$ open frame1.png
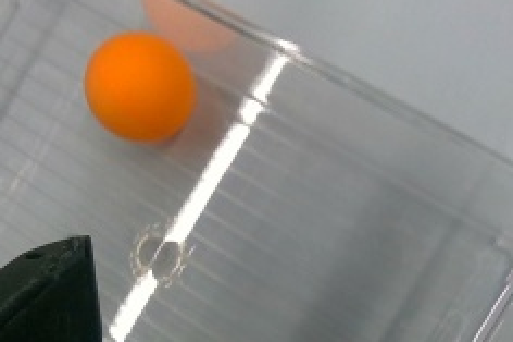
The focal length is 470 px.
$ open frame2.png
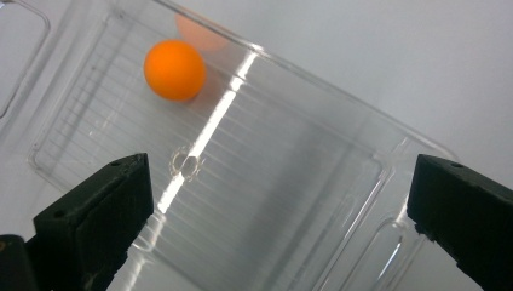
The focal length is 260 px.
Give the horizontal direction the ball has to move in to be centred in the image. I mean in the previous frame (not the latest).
right

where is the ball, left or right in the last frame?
left

